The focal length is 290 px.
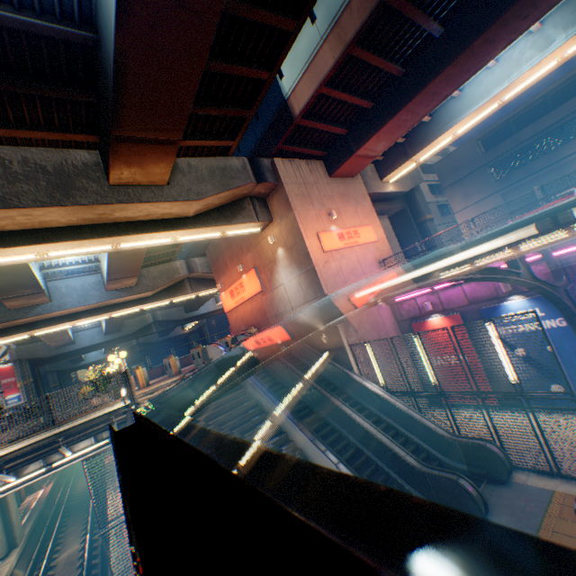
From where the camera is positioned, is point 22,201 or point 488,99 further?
point 488,99

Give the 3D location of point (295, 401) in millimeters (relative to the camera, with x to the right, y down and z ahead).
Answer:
(347, 5170, 13078)

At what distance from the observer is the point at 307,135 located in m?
15.0

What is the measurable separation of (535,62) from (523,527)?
17914 mm

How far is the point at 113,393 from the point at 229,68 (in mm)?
13630

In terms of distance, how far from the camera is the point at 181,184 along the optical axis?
1211 cm

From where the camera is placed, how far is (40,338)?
113 feet

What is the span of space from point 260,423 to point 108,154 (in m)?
11.1

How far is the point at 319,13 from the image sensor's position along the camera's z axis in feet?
35.7

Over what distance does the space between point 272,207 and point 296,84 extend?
5.69m

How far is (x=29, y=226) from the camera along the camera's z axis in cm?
997

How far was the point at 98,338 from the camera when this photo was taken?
3912 centimetres

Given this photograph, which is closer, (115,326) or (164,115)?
(164,115)

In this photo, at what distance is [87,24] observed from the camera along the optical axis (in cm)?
717

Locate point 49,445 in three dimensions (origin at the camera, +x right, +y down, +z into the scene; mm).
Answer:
(-9878, 6493, 11906)

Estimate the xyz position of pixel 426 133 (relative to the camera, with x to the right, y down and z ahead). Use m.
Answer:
(8.24, -9.21, 17.19)

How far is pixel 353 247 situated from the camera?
53.0 feet

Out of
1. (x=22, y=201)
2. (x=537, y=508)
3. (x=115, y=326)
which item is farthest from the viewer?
(x=115, y=326)

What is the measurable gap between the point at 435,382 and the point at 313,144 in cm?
1306

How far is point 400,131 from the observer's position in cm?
1446

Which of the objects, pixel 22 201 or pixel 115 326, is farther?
pixel 115 326

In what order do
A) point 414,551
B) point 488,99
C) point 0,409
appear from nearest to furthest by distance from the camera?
point 414,551 → point 0,409 → point 488,99

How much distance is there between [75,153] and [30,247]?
366cm
